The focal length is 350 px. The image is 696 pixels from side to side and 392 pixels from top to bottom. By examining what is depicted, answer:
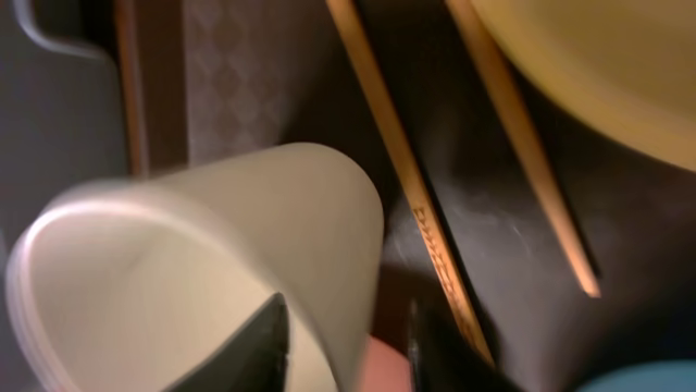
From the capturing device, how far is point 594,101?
0.095 meters

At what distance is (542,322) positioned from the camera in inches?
4.98

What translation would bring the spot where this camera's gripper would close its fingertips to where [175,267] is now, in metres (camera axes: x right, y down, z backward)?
(-0.052, -0.012, -0.014)

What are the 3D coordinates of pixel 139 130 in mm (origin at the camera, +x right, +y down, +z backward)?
(-99, -31, -169)

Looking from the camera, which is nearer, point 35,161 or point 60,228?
point 60,228

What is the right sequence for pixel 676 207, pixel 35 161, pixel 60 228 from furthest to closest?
pixel 35 161 → pixel 676 207 → pixel 60 228

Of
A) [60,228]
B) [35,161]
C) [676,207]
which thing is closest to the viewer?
[60,228]

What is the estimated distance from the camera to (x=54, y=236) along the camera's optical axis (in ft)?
0.264

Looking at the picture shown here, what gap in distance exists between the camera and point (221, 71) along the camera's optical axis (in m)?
0.145

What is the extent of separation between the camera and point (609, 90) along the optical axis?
97mm

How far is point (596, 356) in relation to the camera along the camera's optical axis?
123 mm

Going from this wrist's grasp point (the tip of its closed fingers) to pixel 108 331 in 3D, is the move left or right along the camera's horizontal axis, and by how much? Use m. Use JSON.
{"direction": "left", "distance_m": 0.064}

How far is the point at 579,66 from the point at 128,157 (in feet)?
0.632

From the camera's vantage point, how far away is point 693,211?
0.103m

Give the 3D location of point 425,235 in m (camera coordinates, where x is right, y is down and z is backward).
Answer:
(0.030, 0.015, -0.129)

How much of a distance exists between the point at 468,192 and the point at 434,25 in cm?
5.6

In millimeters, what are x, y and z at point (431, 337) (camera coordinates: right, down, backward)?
(17, 28, -69)

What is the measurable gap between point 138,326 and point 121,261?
0.020m

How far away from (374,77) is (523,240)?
76 millimetres

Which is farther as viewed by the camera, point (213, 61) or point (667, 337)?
point (213, 61)

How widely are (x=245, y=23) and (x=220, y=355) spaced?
0.121 m

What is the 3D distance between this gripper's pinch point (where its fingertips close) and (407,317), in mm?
59

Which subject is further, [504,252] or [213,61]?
[213,61]

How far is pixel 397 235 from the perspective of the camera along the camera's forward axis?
137 mm

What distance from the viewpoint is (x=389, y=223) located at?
5.37 inches

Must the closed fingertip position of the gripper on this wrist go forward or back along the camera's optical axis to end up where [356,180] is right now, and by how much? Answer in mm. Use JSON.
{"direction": "forward", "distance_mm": 31}

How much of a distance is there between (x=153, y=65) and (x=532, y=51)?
150 mm
